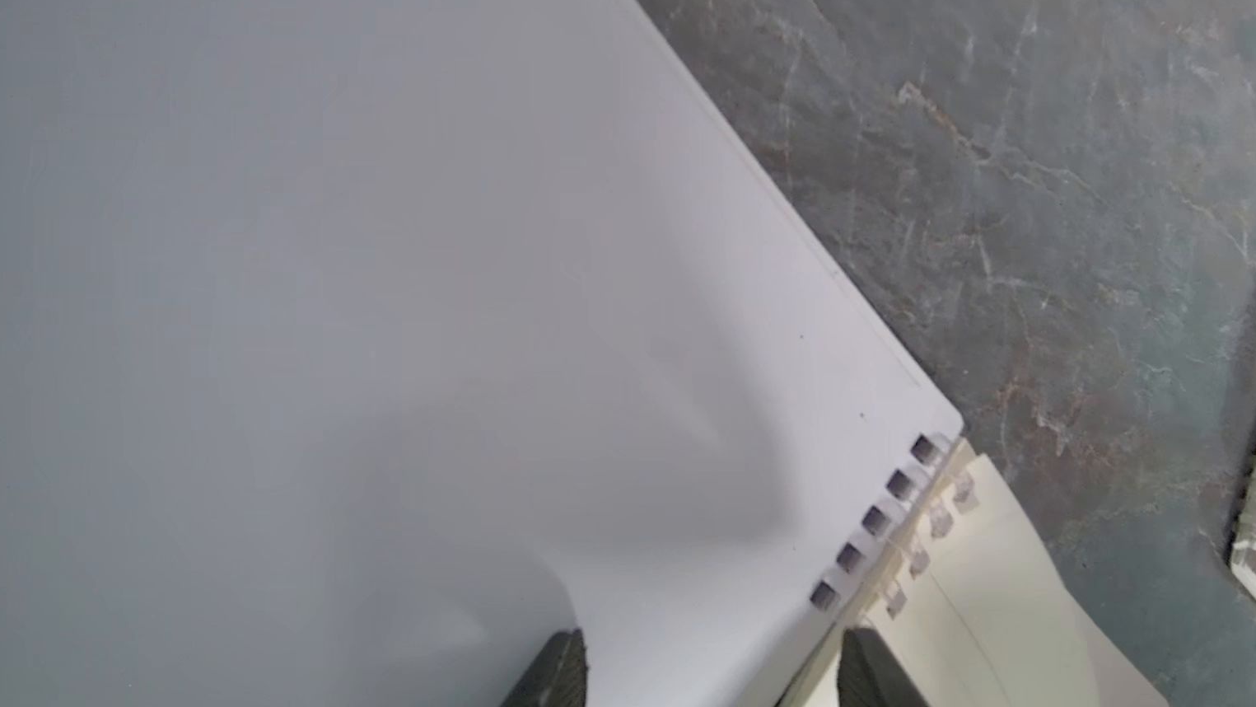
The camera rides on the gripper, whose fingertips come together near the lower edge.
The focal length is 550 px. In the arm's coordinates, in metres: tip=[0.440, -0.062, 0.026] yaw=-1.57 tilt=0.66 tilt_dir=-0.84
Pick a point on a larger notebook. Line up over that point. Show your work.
Larger notebook: pixel (398, 362)
Going straight down, the gripper lands at: (666, 633)
Gap right in the image ≈ -0.044 m
Gap up in the image ≈ 0.051 m
Image right, in the arm's axes = (cos(yaw), sin(yaw)) = (cos(-1.57), sin(-1.57)) = (0.001, -1.000)
Image up, in the arm's axes = (-sin(yaw), cos(yaw)) = (1.000, 0.001)
Move = gap right × image right + gap up × image up = -0.044 × (0.001, -1.000) + 0.051 × (1.000, 0.001) = (0.051, 0.044) m
Goal = tip + move = (0.440, -0.062) + (0.051, 0.044) = (0.491, -0.018) m
Length of the move = √(0.051² + 0.044²) = 0.067 m
Lined up before moving (within 0.02 m)? 0.067 ≥ 0.02, so no
